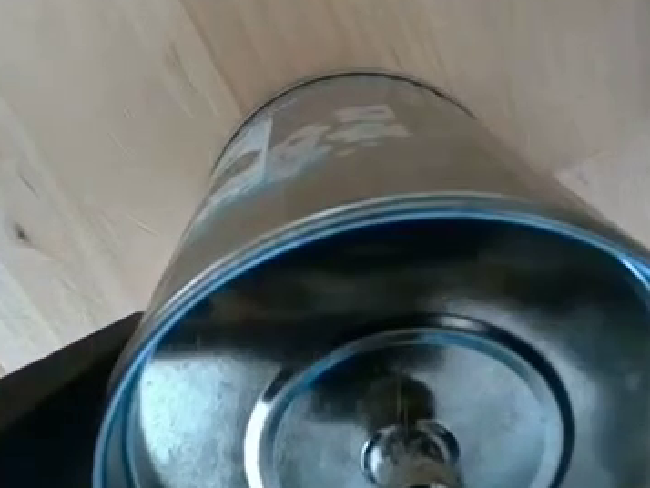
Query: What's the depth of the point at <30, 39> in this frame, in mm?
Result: Somewhere near 129 mm.
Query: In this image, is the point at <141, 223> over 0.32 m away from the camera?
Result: no
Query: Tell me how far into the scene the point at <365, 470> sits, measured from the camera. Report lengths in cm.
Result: The depth is 8.5 cm.
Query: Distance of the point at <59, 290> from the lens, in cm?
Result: Approximately 15.3 cm.
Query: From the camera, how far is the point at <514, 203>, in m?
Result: 0.067 m or so.
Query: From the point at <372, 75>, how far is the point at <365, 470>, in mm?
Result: approx 86 mm
